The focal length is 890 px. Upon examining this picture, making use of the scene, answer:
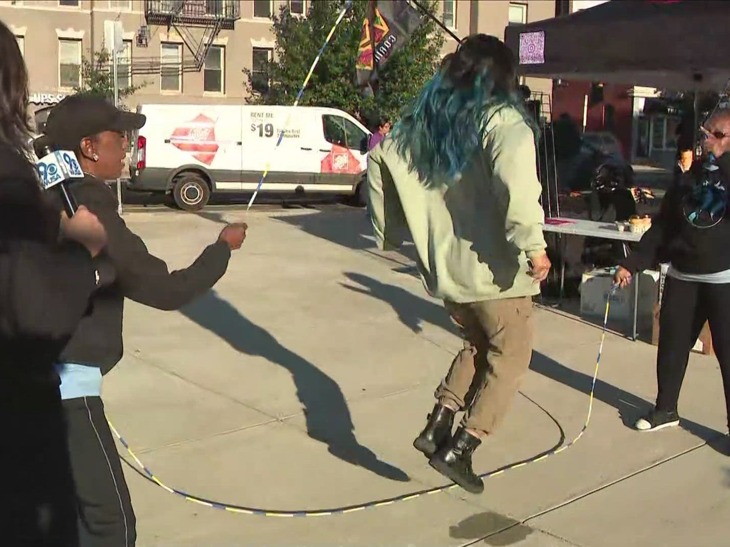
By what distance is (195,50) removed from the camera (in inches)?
1168

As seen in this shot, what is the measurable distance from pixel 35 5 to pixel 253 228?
59.7ft

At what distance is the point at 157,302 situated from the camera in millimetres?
2465

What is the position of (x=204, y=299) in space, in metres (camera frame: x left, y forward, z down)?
(1.43, 7.91, 0.23)

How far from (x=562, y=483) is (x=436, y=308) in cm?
372

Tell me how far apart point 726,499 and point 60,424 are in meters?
3.22

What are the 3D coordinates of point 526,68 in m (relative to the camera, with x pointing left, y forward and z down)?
(-1.57, 8.66, -1.99)

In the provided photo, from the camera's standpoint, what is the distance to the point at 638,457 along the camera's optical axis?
14.6 feet

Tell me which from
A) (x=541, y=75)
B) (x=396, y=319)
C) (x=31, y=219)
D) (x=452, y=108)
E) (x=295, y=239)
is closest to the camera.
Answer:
(x=31, y=219)

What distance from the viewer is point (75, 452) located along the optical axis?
7.72ft

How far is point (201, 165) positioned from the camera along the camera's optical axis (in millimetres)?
16512

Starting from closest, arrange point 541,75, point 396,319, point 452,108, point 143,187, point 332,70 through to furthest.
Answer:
1. point 452,108
2. point 396,319
3. point 541,75
4. point 143,187
5. point 332,70

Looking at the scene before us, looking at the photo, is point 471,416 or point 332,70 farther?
point 332,70

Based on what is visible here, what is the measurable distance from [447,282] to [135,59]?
2742 centimetres

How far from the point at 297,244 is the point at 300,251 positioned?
0.61 m

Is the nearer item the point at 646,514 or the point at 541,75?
the point at 646,514

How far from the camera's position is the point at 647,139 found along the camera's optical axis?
40.6 m

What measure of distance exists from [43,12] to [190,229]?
17637 mm

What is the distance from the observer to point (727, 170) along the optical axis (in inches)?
174

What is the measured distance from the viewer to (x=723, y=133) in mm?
4433

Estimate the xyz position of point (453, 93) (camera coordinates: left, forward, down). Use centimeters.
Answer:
(-35, 351, -71)

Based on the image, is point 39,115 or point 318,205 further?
point 39,115

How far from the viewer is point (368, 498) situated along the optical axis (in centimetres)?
393
